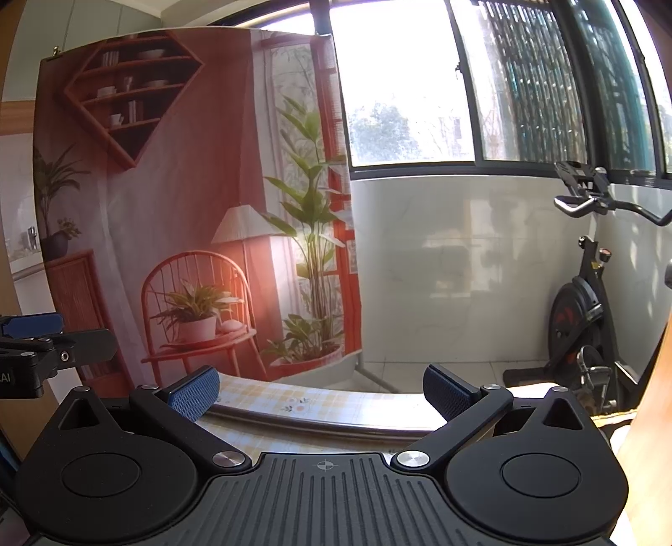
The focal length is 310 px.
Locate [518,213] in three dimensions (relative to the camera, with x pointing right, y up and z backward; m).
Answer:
(0.945, 0.387, -1.262)

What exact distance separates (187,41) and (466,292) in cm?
167.4

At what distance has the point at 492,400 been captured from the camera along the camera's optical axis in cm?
7.8

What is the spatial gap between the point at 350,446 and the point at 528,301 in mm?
1329

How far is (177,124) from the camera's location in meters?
0.89

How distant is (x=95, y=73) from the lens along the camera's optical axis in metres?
0.68

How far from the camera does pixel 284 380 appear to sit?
4.314ft

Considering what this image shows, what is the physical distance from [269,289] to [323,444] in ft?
2.46

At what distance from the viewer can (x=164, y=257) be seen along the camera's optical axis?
3.229 feet

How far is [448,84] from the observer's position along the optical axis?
125.7cm

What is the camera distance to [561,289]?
113.4 cm

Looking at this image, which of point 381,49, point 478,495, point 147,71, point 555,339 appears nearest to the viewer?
point 478,495

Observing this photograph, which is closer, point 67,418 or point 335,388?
point 67,418

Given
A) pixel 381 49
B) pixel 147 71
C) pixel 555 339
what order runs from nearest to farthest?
pixel 147 71
pixel 555 339
pixel 381 49

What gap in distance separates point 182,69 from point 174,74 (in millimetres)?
38

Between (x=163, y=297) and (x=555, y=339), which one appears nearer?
(x=163, y=297)

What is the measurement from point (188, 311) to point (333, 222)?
673 millimetres

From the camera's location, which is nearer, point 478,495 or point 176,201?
point 478,495

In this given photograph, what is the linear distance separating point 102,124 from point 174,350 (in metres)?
0.87

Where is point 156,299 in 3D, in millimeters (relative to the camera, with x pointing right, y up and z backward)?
(-582, -20, -997)

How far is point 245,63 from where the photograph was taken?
0.93 meters

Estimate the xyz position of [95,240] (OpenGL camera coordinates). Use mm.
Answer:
(-761, 180, -844)

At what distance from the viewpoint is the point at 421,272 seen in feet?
4.90
